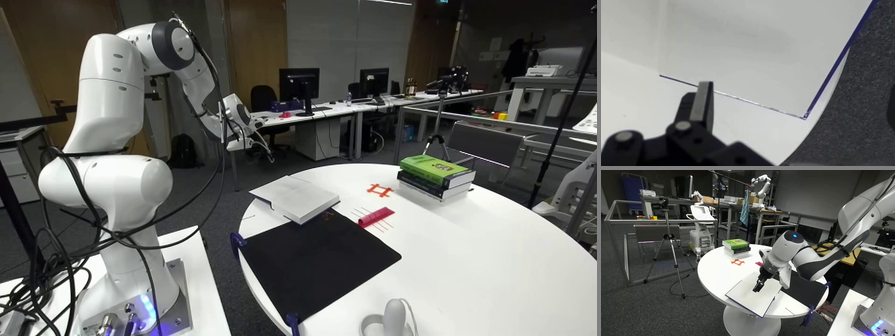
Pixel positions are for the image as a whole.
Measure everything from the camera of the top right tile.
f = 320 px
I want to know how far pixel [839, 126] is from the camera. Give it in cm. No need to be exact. 149 centimeters
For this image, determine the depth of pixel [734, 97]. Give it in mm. 412 millimeters
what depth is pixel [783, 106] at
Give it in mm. 409 millimeters
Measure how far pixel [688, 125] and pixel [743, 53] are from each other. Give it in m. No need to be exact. 0.25 meters
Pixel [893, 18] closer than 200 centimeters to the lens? yes
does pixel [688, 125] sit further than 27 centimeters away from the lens no
